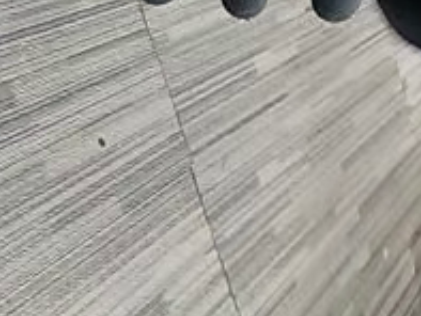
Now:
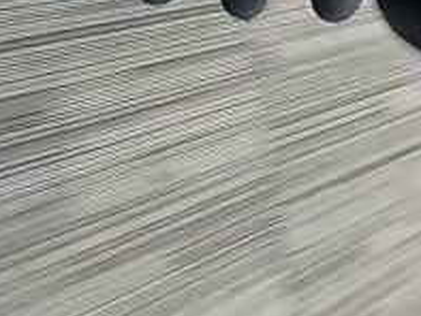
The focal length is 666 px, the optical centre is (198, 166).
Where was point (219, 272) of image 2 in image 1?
[157, 210]
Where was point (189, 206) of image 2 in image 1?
[127, 161]
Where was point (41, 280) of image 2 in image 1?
[34, 233]
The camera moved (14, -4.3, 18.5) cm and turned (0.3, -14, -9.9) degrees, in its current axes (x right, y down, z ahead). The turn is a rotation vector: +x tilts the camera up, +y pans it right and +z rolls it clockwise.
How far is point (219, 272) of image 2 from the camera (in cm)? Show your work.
Same point in image 1: (157, 210)
Lens distortion: small
Corrected for the turn = (157, 210) rotated by (-0.3, 14, 9.9) degrees = (313, 221)
Disparity in x = 313 - 219 = 94 px
Pixels from centre = 313 - 198 = 115 px
Depth = (focal length · move right - pixels from centre · move ahead) / disparity = (666 · 14 - 115 · 18.5) / 94 = (9324 - 2127.5) / 94 = 7196.5 / 94 = 76.6 cm
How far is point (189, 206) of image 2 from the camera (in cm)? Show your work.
Same point in image 1: (127, 161)
Lens distortion: small
Corrected for the turn = (127, 161) rotated by (-0.3, 14, 9.9) degrees = (291, 166)
Disparity in x = 291 - 189 = 102 px
Pixels from centre = 291 - 198 = 93 px
Depth = (focal length · move right - pixels from centre · move ahead) / disparity = (666 · 14 - 93 · 18.5) / 102 = (9324 - 1720.5) / 102 = 7603.5 / 102 = 74.5 cm
